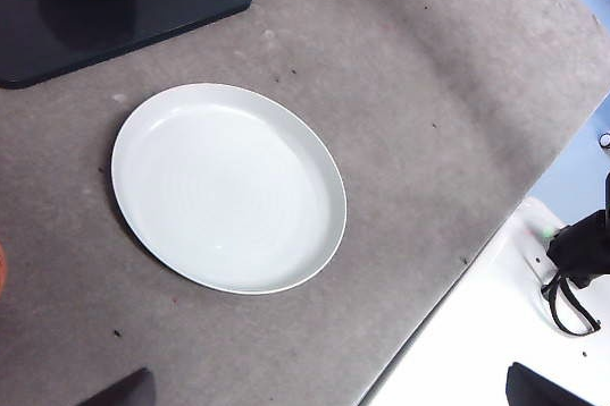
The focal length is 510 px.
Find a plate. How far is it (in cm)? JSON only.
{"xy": [227, 186], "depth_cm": 41.8}
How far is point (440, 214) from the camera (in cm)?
51.9
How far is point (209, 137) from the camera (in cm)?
42.8
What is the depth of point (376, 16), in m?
0.602
